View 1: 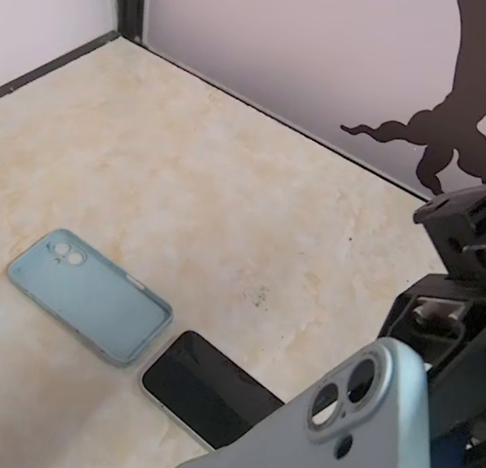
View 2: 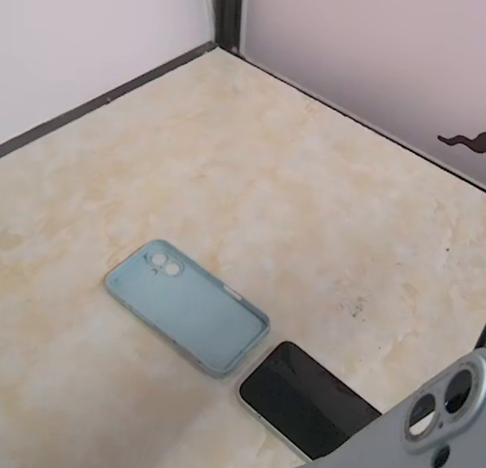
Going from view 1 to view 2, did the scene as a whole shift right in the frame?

yes

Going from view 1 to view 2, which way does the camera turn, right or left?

left

